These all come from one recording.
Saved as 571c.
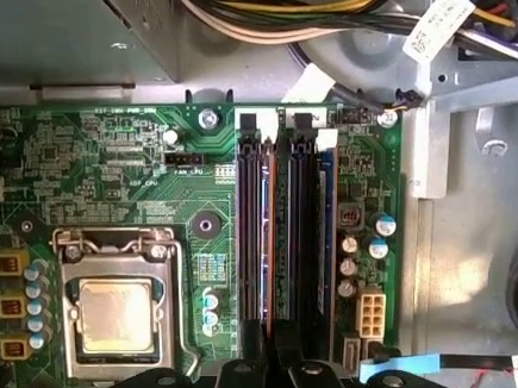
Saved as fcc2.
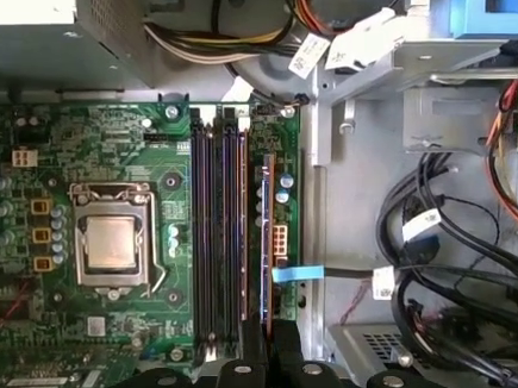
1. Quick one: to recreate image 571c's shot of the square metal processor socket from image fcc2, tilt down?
no
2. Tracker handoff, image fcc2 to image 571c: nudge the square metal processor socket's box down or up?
down
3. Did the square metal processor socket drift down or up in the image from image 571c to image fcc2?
up
